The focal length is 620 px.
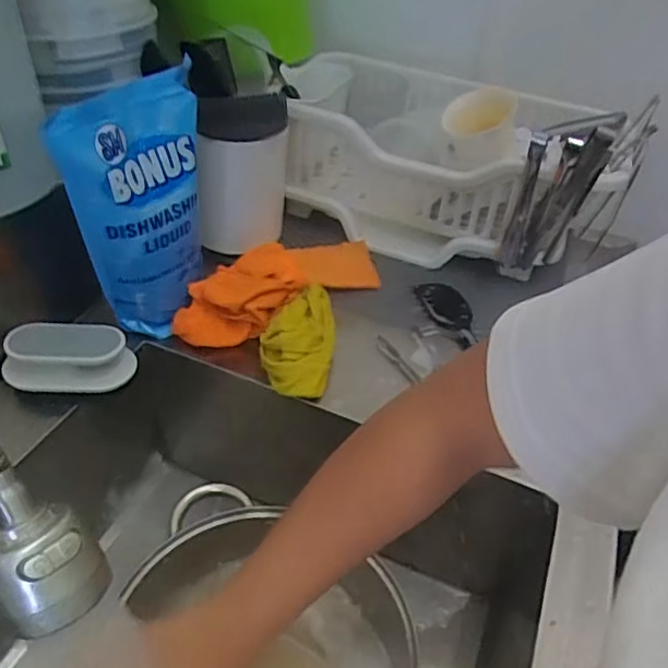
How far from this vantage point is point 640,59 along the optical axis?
108.7 centimetres

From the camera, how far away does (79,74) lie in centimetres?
52.7

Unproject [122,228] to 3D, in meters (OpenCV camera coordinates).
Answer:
(-0.183, -0.091, 0.537)

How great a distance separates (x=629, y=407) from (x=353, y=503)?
0.568 ft

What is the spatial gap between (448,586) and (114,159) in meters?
0.55

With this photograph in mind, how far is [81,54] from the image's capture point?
518 mm

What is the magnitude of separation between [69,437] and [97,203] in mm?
327

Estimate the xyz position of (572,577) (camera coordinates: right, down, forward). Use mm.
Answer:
(185, 189, 481)

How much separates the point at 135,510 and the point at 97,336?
0.794ft

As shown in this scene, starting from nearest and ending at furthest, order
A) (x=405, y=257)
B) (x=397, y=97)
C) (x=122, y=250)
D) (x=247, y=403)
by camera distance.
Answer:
(x=122, y=250), (x=247, y=403), (x=405, y=257), (x=397, y=97)

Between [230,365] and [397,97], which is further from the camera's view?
[397,97]

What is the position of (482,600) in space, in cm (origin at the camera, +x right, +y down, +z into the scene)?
(15.9, 28.5, 66.1)

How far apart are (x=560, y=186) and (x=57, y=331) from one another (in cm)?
53.0

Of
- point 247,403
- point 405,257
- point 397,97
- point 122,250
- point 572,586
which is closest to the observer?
point 572,586

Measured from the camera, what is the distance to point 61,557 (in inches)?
11.23

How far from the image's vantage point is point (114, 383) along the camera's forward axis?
564 mm

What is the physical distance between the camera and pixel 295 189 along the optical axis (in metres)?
0.79

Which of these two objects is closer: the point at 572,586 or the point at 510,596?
the point at 572,586

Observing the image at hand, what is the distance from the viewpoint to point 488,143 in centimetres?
72.0

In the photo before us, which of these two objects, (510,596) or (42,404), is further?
(510,596)

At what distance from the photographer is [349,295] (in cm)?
72.9

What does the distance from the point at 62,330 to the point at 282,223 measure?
1.080ft

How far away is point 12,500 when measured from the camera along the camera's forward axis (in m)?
0.29
